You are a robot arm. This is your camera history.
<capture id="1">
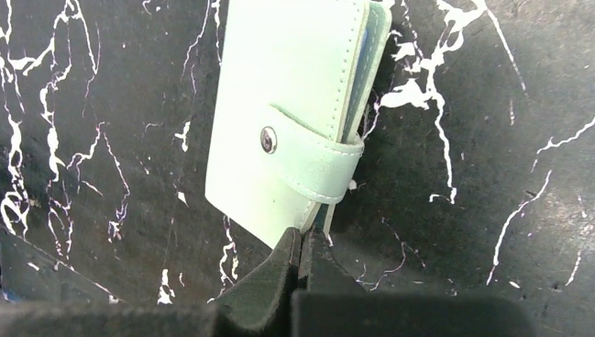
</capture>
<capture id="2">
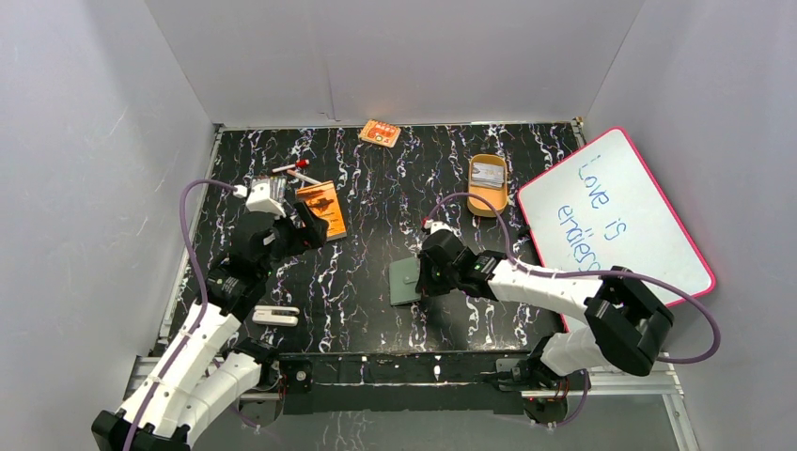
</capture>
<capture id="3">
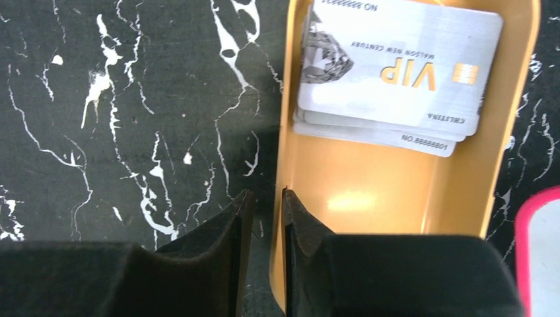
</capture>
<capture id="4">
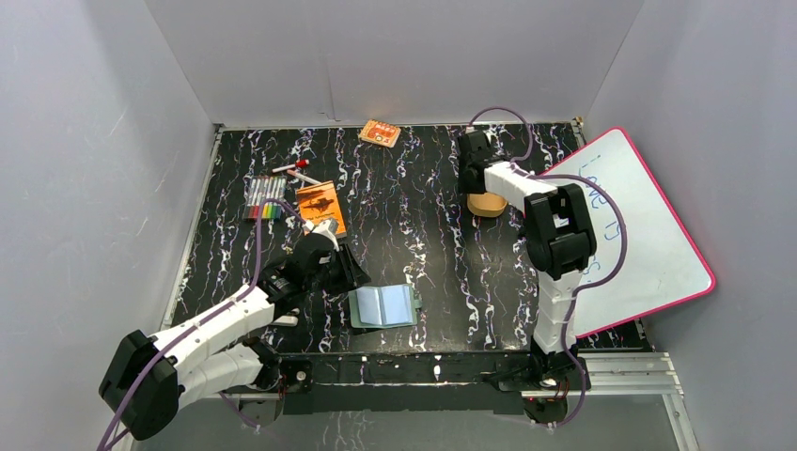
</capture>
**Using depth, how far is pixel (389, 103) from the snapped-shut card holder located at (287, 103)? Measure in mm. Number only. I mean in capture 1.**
42

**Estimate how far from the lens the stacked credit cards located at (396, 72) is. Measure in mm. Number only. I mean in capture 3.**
131

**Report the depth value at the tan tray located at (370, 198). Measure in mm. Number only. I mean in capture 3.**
171

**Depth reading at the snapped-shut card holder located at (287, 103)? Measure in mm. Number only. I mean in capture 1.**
152

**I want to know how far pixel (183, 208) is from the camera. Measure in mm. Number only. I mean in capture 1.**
222

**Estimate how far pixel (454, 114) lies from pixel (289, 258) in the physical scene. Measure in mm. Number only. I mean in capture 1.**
89

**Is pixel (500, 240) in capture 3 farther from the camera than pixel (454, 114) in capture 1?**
yep

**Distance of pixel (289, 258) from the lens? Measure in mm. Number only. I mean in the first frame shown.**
108

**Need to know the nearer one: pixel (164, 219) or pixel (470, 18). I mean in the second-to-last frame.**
pixel (470, 18)

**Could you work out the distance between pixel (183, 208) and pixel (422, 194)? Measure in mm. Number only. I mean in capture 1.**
129

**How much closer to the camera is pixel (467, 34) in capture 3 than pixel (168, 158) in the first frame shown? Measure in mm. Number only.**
90

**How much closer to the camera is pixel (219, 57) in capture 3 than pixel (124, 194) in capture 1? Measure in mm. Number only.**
80

